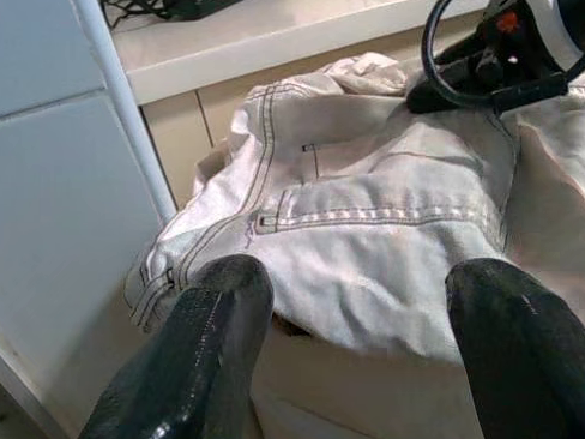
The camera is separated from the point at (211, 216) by 10.6 in.
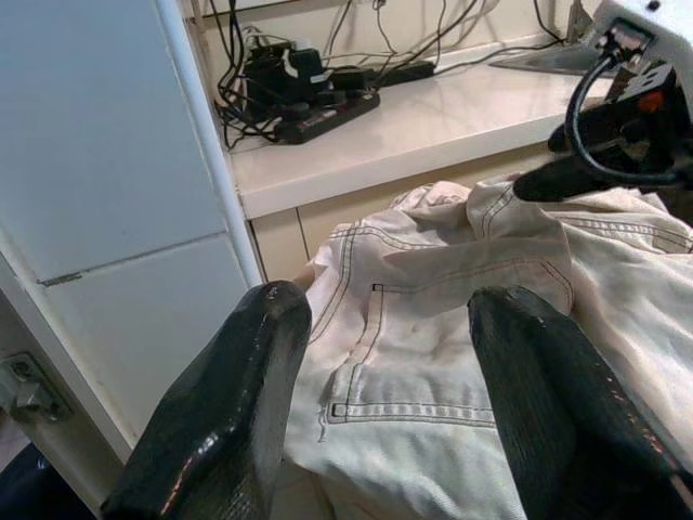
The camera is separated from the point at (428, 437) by 8.4 in.
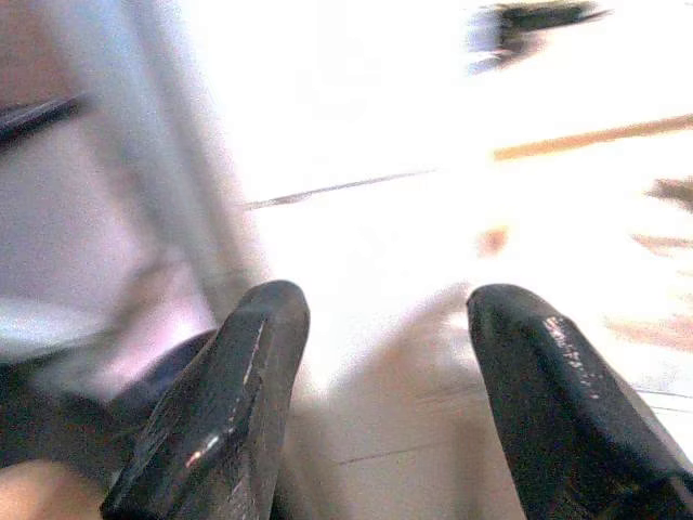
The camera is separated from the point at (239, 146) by 9.7 in.
